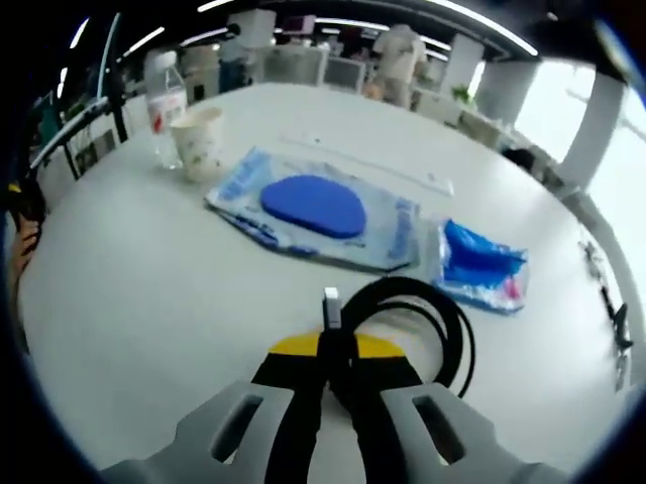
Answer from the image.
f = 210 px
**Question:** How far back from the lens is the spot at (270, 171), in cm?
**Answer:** about 23.3 cm

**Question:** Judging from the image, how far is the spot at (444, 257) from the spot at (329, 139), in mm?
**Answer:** about 278 mm

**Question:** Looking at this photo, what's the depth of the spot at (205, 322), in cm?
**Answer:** about 12.6 cm

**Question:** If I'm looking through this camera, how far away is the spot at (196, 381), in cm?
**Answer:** about 9.6 cm

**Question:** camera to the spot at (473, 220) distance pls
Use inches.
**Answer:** about 10.3 in

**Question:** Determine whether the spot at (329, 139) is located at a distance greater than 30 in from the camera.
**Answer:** no

